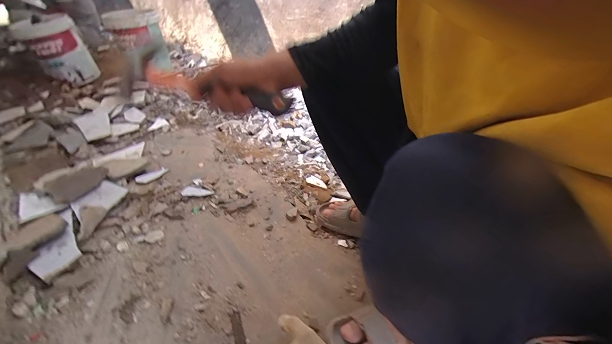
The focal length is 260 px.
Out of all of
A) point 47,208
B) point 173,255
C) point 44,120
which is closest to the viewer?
point 173,255

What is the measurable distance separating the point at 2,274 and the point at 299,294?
0.601 metres

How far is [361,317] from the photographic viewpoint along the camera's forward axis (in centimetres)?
45.2

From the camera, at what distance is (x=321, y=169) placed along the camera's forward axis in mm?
885

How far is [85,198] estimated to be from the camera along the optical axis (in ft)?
2.253

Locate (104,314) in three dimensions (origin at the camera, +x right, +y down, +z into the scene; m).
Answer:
(-0.385, 0.272, 0.497)

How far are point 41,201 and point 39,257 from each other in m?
0.225

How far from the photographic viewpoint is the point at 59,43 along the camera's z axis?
161.6 cm

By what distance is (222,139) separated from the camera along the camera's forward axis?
3.362 ft

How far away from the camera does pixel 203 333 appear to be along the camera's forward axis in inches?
18.81

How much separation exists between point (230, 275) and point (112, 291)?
9.22 inches

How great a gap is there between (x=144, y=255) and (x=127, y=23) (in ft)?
5.210

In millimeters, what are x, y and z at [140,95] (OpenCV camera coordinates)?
(-816, -380, 1289)

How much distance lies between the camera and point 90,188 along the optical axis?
716 millimetres

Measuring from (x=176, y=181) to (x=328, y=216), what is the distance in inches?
18.69

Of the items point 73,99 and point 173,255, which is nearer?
point 173,255

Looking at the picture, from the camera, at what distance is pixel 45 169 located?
0.953m

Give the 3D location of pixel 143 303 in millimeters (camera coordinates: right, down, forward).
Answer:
(-320, 260, 514)

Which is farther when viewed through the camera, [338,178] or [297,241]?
[338,178]

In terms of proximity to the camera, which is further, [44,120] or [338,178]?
[44,120]

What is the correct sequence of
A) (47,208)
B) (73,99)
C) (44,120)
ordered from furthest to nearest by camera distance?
1. (73,99)
2. (44,120)
3. (47,208)

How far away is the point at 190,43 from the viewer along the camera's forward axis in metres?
2.117

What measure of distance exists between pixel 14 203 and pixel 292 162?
826 millimetres
